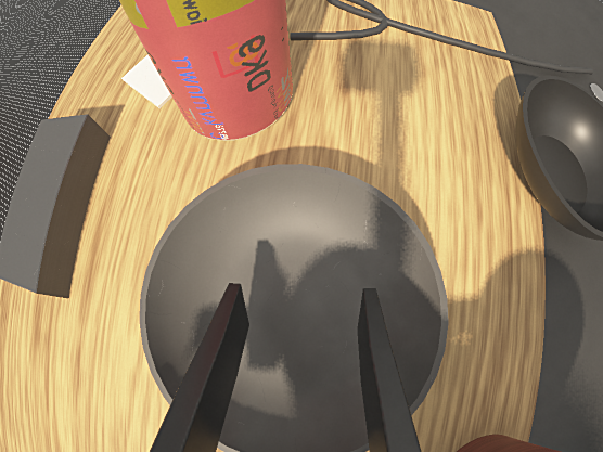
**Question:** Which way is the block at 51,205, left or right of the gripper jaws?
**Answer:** left

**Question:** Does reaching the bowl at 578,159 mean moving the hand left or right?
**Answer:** right

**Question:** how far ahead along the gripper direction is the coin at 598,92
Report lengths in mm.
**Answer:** 149

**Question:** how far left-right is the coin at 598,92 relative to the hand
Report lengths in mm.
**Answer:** 258 to the right

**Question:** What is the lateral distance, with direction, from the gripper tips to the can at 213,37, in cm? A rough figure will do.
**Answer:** 3 to the left

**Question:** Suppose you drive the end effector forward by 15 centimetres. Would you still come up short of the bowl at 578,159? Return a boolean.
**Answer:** False

